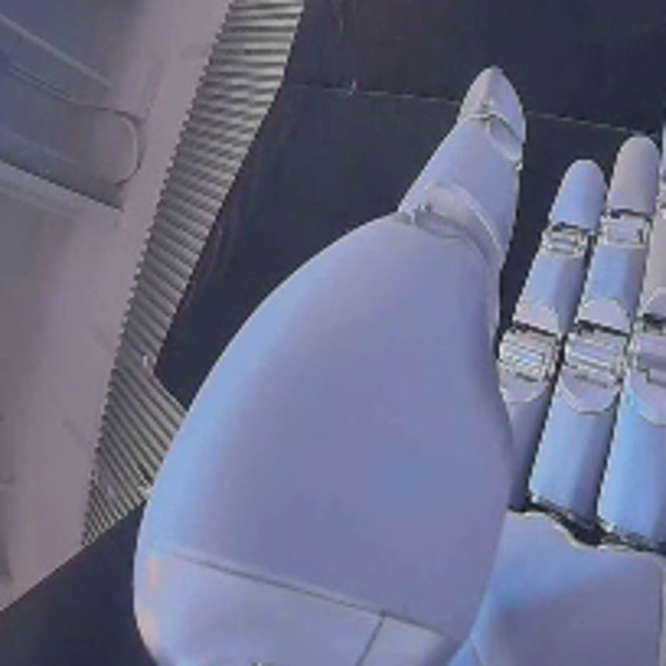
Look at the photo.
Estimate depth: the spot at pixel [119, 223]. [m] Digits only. 1.602
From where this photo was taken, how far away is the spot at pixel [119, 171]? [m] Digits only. 1.634
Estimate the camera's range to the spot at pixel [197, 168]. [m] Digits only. 1.351
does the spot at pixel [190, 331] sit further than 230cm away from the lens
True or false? False
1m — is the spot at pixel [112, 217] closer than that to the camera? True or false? False
